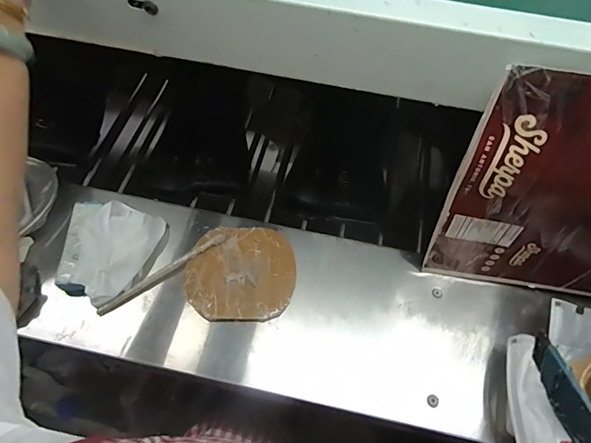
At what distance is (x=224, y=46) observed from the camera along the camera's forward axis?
39.2cm

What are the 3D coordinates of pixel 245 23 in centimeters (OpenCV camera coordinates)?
(-4.5, -17.9, 36.8)

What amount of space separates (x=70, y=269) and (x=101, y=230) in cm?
6.7

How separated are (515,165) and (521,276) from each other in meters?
0.226

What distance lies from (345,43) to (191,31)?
0.148m

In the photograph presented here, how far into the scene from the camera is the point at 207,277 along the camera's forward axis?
57.3 centimetres

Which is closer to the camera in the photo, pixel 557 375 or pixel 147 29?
pixel 557 375

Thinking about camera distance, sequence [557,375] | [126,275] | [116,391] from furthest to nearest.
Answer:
1. [116,391]
2. [126,275]
3. [557,375]

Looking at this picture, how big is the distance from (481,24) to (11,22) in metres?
0.392

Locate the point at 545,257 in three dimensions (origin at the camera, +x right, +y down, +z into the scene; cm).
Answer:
(32.2, 4.6, 50.5)

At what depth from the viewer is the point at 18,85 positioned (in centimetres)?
33.5

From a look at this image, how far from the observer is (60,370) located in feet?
2.859

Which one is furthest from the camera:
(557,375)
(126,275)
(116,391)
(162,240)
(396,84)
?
(116,391)

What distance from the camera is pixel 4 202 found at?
337mm

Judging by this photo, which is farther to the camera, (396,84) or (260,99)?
(260,99)

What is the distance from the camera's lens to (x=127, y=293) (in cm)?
56.0

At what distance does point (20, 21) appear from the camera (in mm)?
347

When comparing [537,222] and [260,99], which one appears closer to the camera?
[537,222]

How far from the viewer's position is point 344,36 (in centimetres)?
37.0

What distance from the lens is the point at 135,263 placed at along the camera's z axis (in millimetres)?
567

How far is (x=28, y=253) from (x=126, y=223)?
0.496 ft

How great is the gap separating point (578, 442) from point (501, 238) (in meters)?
0.257

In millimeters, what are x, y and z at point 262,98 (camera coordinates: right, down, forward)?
(-69, -256, 843)
